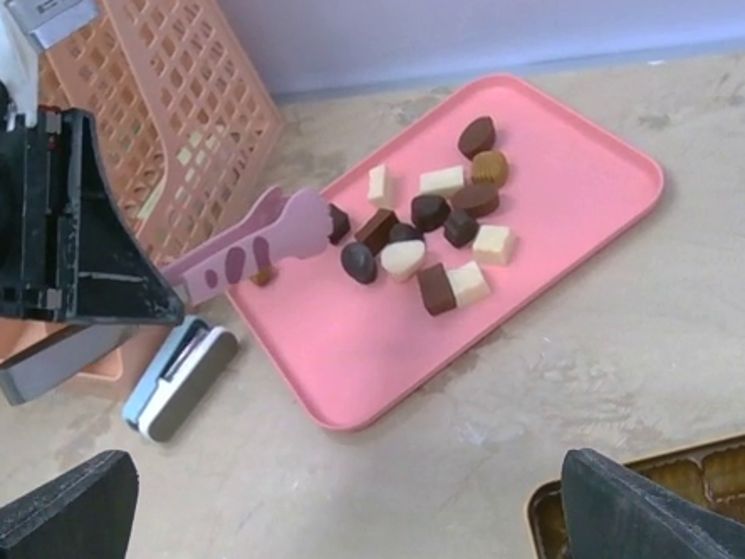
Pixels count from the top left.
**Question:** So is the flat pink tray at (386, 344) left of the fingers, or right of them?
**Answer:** right

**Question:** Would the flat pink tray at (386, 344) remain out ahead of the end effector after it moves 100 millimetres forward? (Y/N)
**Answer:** Y.

